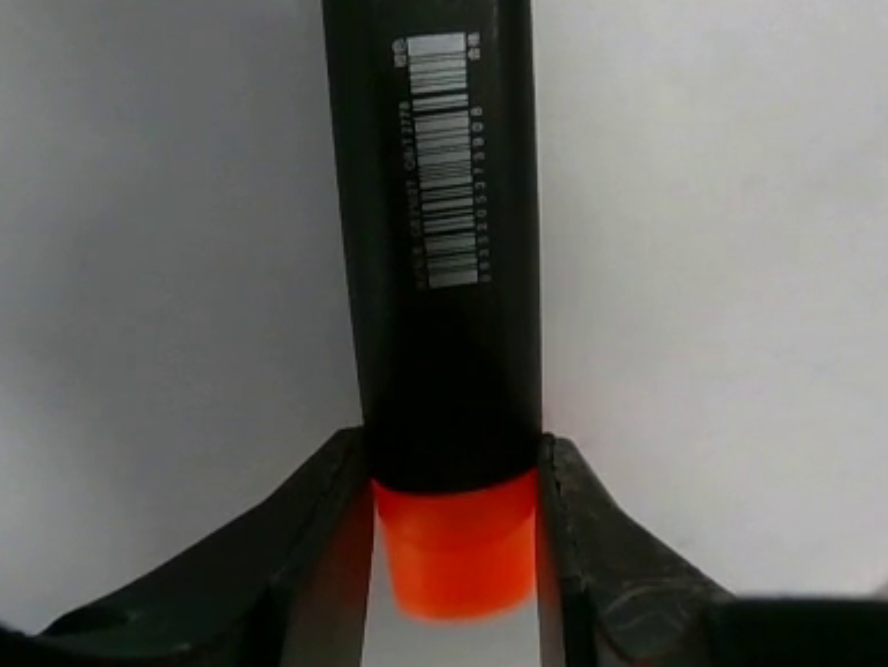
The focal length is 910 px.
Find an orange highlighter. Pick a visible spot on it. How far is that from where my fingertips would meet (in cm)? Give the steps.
Where the fingertips would meet: at (455, 454), depth ≈ 14.9 cm
Orange highlighter: at (425, 33), depth ≈ 10.2 cm
Ahead = object depth − fingertip depth = 10.2 − 14.9 = -4.7 cm
Right of the fingertips ≈ -0.2 cm
Down from the fingertips ≈ -5.3 cm
Distance = √(ahead² + right² + down²) = √((-4.7)² + (-0.2)² + (-5.3)²) = 7.1 cm
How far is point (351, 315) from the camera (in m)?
0.127
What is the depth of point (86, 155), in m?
0.117
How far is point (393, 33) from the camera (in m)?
0.102
